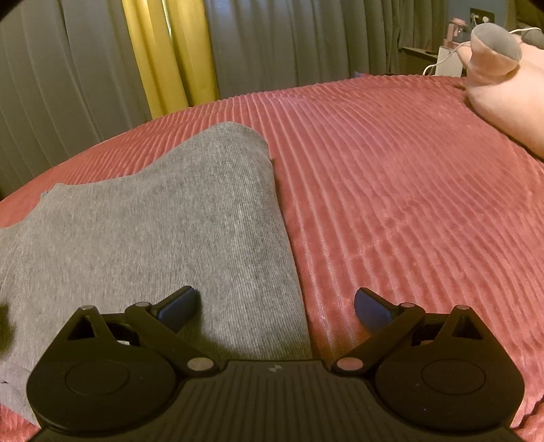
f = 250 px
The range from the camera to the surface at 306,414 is 4 centimeters.
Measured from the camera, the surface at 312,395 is 5 centimeters away.
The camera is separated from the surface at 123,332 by 7 centimeters.
